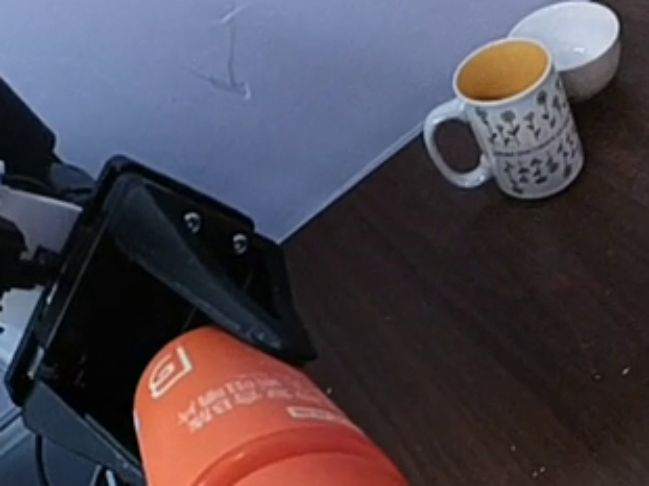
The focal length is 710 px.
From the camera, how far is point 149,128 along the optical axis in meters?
0.685

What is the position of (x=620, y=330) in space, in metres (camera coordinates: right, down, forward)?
(0.223, 0.062, 0.497)

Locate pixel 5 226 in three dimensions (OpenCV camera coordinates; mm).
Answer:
(-97, -6, 202)

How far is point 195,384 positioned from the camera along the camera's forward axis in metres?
0.163

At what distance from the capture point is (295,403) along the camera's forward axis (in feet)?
0.477

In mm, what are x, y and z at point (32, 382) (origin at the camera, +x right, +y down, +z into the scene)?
(-105, 50, 237)

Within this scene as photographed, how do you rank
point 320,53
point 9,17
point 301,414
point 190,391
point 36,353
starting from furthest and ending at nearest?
1. point 320,53
2. point 9,17
3. point 36,353
4. point 190,391
5. point 301,414

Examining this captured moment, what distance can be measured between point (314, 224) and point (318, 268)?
0.208 ft

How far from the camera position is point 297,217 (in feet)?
2.645

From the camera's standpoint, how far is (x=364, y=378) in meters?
0.582

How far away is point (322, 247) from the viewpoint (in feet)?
2.345

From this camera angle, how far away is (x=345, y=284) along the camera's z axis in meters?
0.666

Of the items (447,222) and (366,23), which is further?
(366,23)

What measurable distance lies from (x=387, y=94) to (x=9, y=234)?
0.626m

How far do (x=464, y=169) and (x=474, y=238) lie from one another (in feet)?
0.302

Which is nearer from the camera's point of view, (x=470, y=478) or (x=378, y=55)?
(x=470, y=478)

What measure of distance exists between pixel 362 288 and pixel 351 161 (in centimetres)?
20.3

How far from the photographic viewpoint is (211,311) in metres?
0.198

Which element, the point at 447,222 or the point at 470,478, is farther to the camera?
the point at 447,222

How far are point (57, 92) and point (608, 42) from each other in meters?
0.519

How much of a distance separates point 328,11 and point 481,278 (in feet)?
1.047

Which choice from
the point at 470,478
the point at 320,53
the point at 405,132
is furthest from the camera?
the point at 405,132

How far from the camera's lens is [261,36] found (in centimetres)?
69.3
